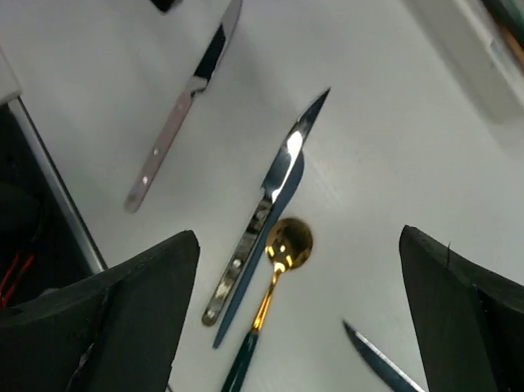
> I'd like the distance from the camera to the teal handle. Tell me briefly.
The z-distance from the camera to the teal handle is 324mm.
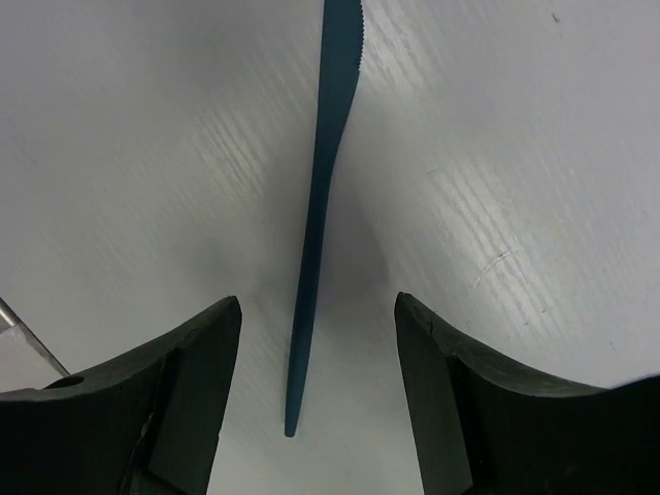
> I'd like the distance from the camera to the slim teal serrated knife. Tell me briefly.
The z-distance from the camera to the slim teal serrated knife is 133mm.
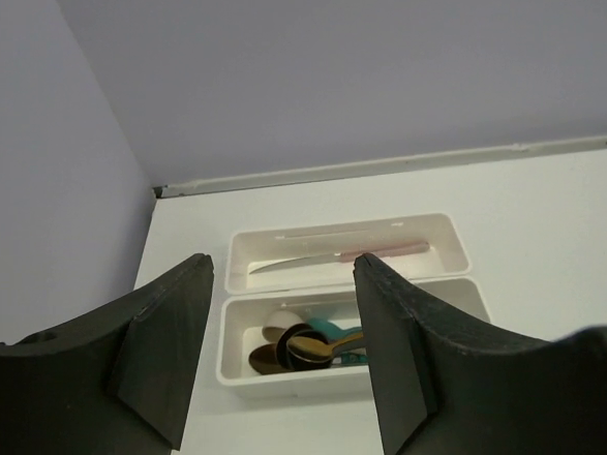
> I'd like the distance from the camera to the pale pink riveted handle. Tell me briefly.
The z-distance from the camera to the pale pink riveted handle is 528mm.
